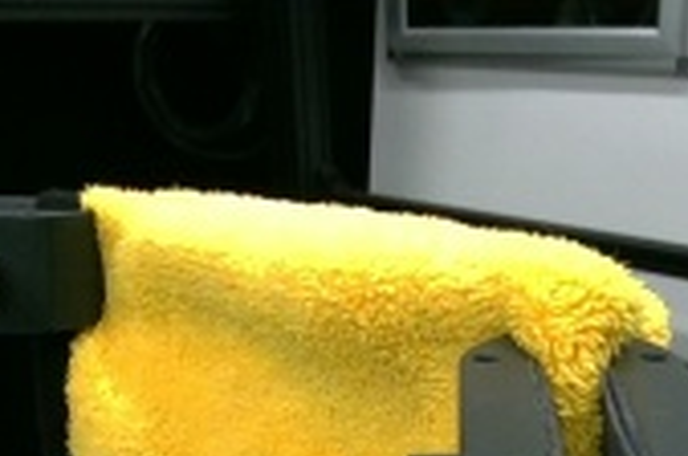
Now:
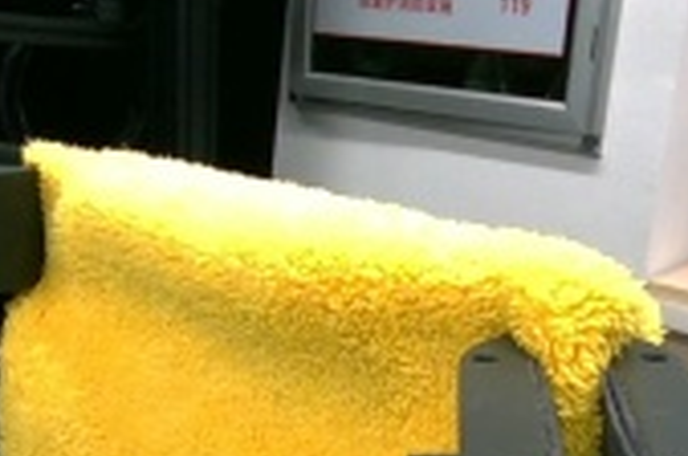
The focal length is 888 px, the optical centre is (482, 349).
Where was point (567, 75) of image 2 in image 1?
[658, 1]
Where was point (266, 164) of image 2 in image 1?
[366, 125]
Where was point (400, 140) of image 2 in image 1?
[498, 84]
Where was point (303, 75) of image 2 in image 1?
[401, 32]
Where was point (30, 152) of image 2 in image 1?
moved
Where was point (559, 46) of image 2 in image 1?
out of view
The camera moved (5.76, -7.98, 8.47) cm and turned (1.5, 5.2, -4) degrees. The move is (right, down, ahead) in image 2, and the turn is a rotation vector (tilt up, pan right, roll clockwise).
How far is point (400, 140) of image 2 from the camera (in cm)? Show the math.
In image 1: (498, 84)
Lens distortion: small
Without the rotation = (498, 84) rotated by (-1.5, -5.2, 4) degrees = (435, 108)
Parallax in x = 435 - 400 = 35 px
Pixels from centre = 435 - 482 = -47 px
Depth = (focal length · move right - pixels from centre · move ahead) / parallax = (888 · 5.76 - (-47) · 8.47) / 35 = (5114.88 - (-398.09)) / 35 = 5512.97 / 35 = 157.5 cm
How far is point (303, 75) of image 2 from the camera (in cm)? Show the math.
In image 1: (401, 32)
Lens distortion: small
Without the rotation = (401, 32) rotated by (-1.5, -5.2, 4) degrees = (342, 47)
Parallax in x = 342 - 303 = 39 px
Pixels from centre = 342 - 482 = -140 px
Depth = (focal length · move right - pixels from centre · move ahead) / parallax = (888 · 5.76 - (-140) · 8.47) / 39 = (5114.88 - (-1185.8)) / 39 = 6300.68 / 39 = 161.6 cm
